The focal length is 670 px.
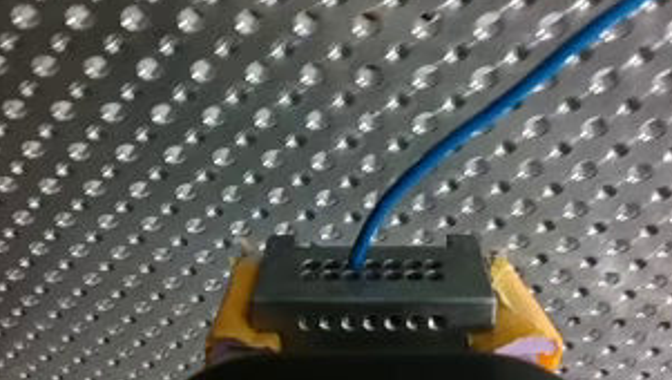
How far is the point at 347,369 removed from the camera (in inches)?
3.17

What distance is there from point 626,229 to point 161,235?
0.202 m

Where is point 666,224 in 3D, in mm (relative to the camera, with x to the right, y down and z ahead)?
(133, 14, 267)

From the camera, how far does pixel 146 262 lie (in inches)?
12.74

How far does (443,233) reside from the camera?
0.930 ft

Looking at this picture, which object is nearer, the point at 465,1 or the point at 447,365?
the point at 447,365

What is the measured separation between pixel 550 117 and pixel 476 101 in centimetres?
2.8

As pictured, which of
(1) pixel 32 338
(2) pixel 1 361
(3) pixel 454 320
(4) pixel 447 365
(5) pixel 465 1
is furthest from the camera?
(2) pixel 1 361

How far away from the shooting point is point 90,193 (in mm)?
297

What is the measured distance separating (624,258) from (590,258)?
0.044 feet

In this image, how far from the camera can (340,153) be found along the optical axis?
0.864 feet

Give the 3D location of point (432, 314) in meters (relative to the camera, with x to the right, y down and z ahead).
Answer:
(0.016, 0.021, 0.111)

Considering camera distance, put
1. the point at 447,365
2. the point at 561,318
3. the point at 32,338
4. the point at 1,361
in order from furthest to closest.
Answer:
the point at 1,361
the point at 32,338
the point at 561,318
the point at 447,365

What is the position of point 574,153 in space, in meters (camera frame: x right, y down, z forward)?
(0.090, -0.014, 0.250)

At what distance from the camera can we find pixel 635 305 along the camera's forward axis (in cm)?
30.0

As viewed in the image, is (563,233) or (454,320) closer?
(454,320)

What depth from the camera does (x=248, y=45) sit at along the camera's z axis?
0.237 metres

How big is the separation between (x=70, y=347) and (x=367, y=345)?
0.316 meters

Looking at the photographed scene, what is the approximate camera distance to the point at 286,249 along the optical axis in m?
0.126

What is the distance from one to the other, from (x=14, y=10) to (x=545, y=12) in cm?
18.2

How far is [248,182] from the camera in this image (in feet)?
0.915

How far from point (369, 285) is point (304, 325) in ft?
0.042

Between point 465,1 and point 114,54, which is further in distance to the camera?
point 114,54
